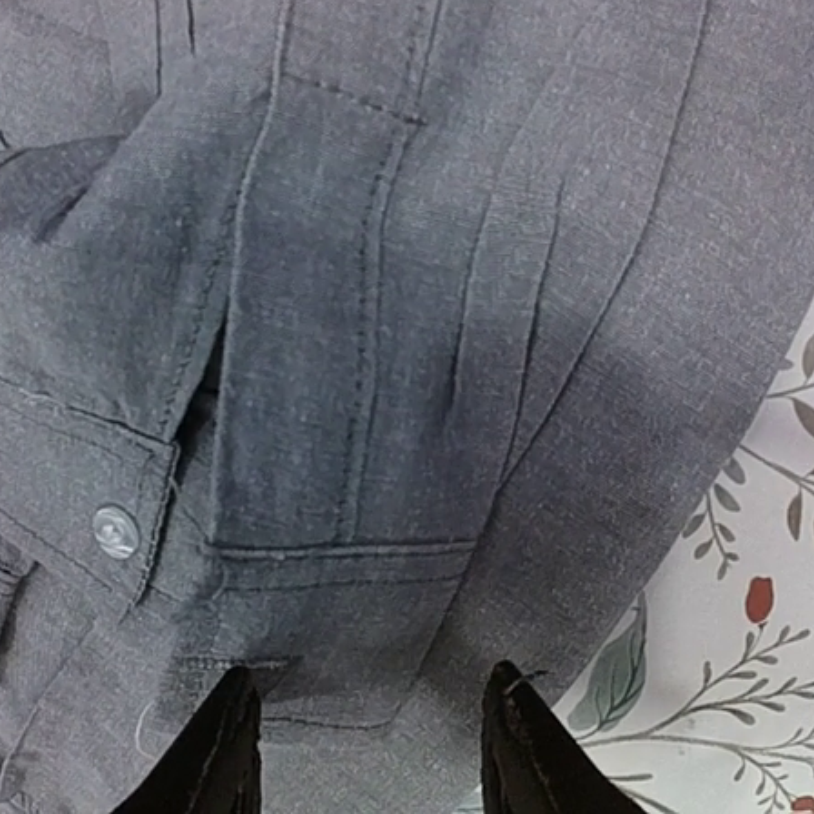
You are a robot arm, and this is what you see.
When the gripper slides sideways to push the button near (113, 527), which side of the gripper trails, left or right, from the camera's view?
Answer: Right.
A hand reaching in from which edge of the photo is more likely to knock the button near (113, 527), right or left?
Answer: Left.
